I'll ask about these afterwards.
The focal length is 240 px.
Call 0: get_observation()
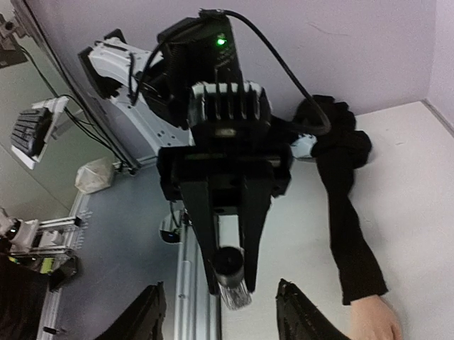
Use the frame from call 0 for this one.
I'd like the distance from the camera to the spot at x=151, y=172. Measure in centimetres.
79.0 cm.
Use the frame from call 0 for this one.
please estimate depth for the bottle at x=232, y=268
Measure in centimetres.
11.1 cm.
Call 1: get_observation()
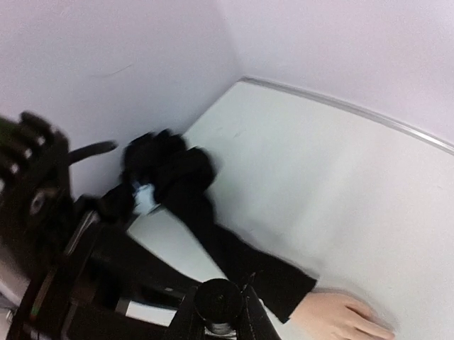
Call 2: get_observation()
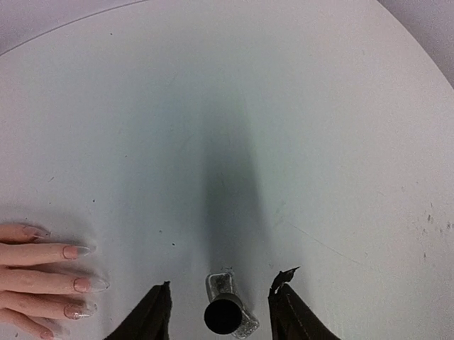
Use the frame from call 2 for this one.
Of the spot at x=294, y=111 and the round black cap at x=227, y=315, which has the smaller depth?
The round black cap at x=227, y=315.
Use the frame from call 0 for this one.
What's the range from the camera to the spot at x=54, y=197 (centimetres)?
160.6 cm.
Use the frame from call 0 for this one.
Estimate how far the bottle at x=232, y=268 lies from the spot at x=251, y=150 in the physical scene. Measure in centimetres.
9.1 cm.
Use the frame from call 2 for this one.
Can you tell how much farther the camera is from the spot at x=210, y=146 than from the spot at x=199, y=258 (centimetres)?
3.8 cm.
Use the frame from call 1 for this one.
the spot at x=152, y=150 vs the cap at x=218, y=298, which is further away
The spot at x=152, y=150.
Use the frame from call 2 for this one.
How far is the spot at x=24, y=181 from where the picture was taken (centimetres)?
19.1 cm.
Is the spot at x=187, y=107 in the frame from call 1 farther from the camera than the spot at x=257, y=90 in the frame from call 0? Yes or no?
Yes.
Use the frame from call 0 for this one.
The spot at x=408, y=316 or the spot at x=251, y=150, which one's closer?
The spot at x=251, y=150.
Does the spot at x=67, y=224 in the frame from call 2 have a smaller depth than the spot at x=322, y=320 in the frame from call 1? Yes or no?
Yes.
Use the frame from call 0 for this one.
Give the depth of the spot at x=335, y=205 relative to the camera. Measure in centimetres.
44.9 cm.
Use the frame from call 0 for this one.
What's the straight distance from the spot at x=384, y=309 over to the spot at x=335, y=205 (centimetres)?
22.5 cm.
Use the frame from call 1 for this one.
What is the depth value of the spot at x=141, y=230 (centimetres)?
54.2 cm.
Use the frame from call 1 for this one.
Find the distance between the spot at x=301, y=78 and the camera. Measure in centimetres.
62.7 cm.
